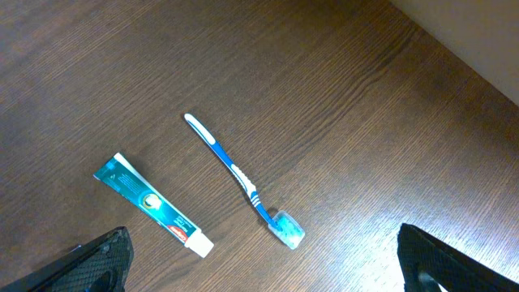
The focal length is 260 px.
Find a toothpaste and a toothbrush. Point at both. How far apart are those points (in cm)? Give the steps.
Toothpaste: pixel (117, 173), depth ≈ 27.6 cm
Toothbrush: pixel (284, 226), depth ≈ 27.1 cm
Offset in the image plane ≈ 18.3 cm
Depth offset = 27.6 - 27.1 = 0.5 cm
Distance = √(offset in the image plane² + depth offset²) = √(18.3² + 0.5²) = 18.3 cm
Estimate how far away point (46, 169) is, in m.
0.285
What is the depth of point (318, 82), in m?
0.332
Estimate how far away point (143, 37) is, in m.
0.334
